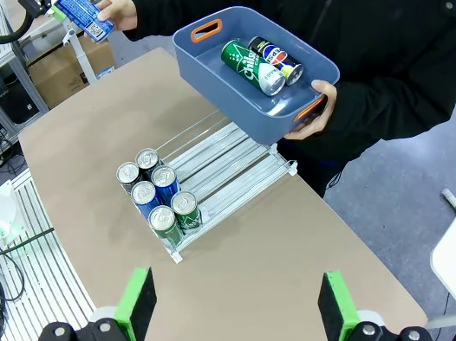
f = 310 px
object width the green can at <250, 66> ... 4.8cm
